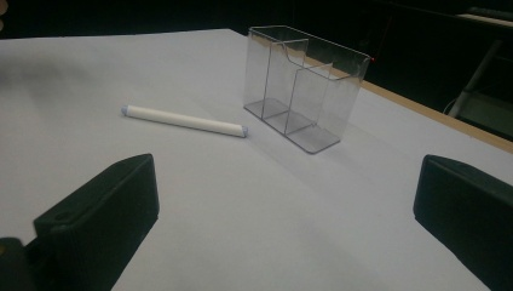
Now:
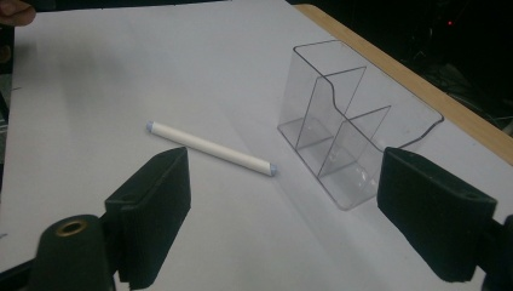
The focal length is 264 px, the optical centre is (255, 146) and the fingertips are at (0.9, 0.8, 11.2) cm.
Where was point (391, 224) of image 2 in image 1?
[354, 160]
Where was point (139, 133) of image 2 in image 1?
[114, 117]
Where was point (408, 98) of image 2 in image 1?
[344, 51]
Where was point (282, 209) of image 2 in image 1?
[258, 158]
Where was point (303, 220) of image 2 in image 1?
[278, 164]
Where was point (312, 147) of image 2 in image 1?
[276, 117]
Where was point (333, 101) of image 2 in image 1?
[286, 56]
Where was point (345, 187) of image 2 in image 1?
[309, 140]
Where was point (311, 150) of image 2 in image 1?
[275, 119]
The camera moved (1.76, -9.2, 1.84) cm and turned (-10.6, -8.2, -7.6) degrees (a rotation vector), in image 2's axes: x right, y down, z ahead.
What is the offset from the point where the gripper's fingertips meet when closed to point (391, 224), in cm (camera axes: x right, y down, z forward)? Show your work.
Same point in image 1: (354, 160)
Lens distortion: small
Corrected for the turn = (354, 160) rotated by (10.6, 8.2, 7.6) degrees = (401, 127)
Parallax in y = 127 - 224 = -97 px
Pixels from centre = 127 - 146 = -19 px
Depth = (focal length * move down - pixels from centre * move ahead) / parallax = (264 * (-9.2) - (-19) * 1.84) / (-97) = (-2428.8 - (-34.96)) / (-97) = -2393.84 / (-97) = 24.7 cm
Right of the camera ≈ 12.9 cm
Down from the camera ≈ 7.4 cm
From the fingertips = (right, down, depth) - fingertips = (12.9, 7.4, 24.7) - (0.9, 0.8, 11.2) = (12.0, 6.6, 13.5) cm
Between the fingers? no
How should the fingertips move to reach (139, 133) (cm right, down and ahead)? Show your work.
Same point in image 1: (114, 117)
Lens distortion: small
Corrected for the turn = (114, 117) rotated by (10.6, 8.2, 7.6) degrees = (163, 54)
Parallax in y = 54 - 133 = -79 px
Pixels from centre = 54 - 146 = -92 px
Depth = (focal length * move down - pixels from centre * move ahead) / parallax = (264 * (-9.2) - (-92) * 1.84) / (-79) = (-2428.8 - (-169.28)) / (-79) = -2259.52 / (-79) = 28.6 cm
Right of the camera = (x - centre x) * depth / focal length = (139 - 255) * 28.6 / 264 = -12.6 cm
Down from the camera = (y - centre y) * depth / focal length = (133 - 146) * 28.6 / 264 = -1.4 cm
From the fingertips = (right, down, depth) - fingertips = (-12.6, -1.4, 28.6) - (0.9, 0.8, 11.2) = (-13.5, -2.2, 17.4) cm
Between the fingers? no
